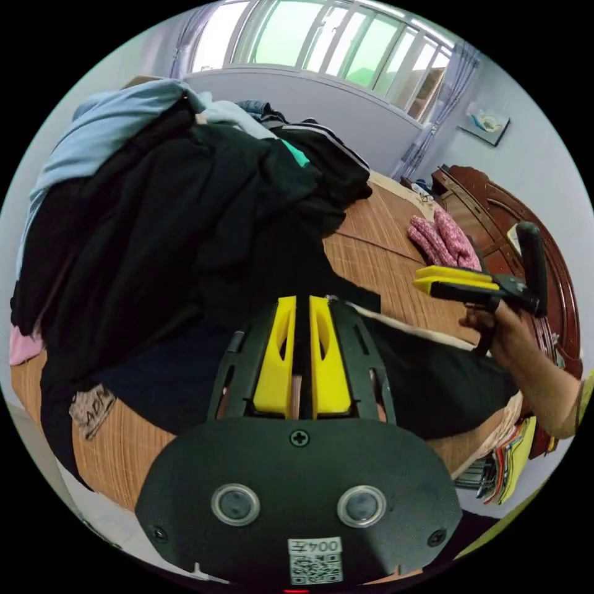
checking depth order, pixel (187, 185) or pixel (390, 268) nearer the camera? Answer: pixel (187, 185)
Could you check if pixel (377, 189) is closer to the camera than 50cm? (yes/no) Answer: No.
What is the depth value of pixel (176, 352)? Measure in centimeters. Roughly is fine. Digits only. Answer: 24
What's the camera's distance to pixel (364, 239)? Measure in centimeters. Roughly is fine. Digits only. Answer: 62
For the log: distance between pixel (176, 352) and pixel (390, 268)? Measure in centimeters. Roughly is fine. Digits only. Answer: 68
